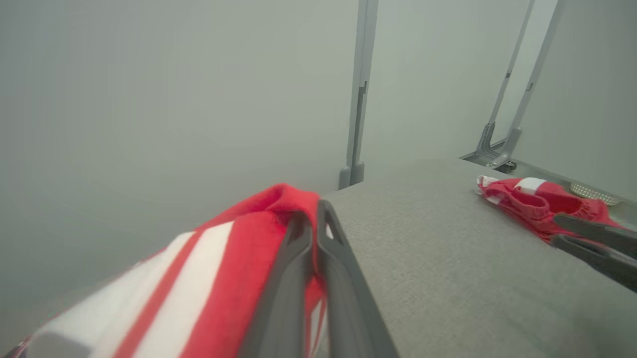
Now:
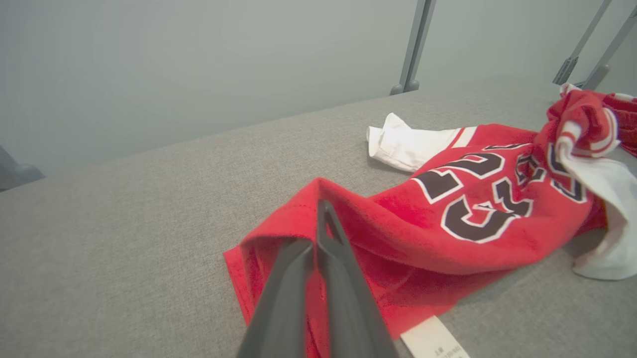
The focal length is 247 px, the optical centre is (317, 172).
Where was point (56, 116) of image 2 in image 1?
out of view
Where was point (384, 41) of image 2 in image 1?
[326, 133]
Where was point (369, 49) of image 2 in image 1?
[313, 141]
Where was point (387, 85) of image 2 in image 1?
[337, 168]
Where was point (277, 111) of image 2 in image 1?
[228, 206]
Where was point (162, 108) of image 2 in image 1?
[99, 222]
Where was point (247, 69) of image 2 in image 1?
[193, 174]
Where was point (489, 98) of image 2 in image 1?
[420, 192]
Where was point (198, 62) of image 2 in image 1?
[139, 174]
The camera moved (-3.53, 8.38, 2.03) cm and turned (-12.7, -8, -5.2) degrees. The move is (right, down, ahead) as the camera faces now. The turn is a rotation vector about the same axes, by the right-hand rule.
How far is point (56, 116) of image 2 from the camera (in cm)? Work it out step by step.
Same point in image 1: out of view, so can't triangulate
Estimated depth ≈ 42.8 cm
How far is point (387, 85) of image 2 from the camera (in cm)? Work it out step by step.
Same point in image 1: (337, 168)
Lens distortion: small
With the camera's turn undone = (337, 168) rotated by (12.7, 8, 5.2) degrees = (376, 115)
Shift in y = 115 − 85 = 30 px
Pixels from centre = 115 − 172 = -57 px
Depth = (focal length × move down − pixels from centre × move ahead) ÷ shift = (247 × 8.38 − (-57) × 2.03) ÷ 30 = (2069.86 − (-115.71)) ÷ 30 = 2185.57 ÷ 30 = 72.9 cm
